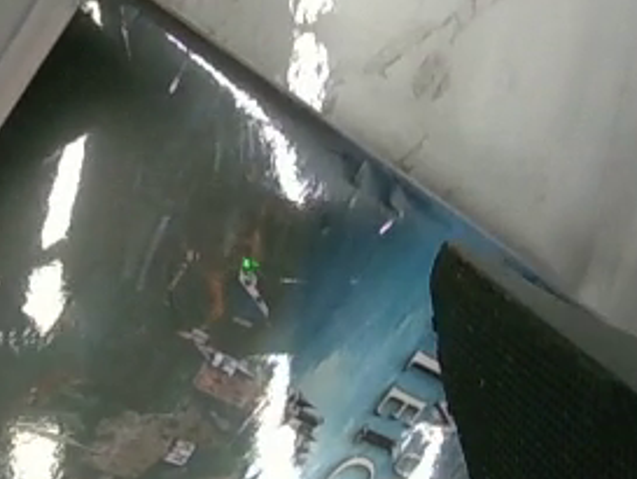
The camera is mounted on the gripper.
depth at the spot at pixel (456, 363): 143 mm
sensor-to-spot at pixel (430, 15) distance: 239 mm
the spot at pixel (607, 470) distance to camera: 97 mm
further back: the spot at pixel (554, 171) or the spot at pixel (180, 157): the spot at pixel (554, 171)
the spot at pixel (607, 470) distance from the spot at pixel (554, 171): 206 mm
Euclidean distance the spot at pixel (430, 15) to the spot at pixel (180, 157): 87 mm
